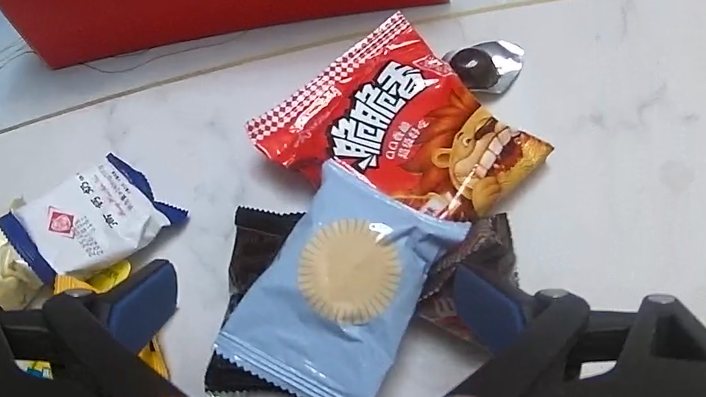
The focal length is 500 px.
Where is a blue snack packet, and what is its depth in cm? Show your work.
Position in the image: (319, 327)
Endpoints: (279, 253), (407, 325)
Size in the image = √((407 - 279)² + (325 - 253)²) = 147 px
Real size ≈ 5.2 cm
Distance = focal length × real size / size in the image = 500 × 5.2 / 147 = 17.7 cm
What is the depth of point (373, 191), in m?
0.184
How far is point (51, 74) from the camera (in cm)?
32.0
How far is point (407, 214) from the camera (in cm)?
17.6
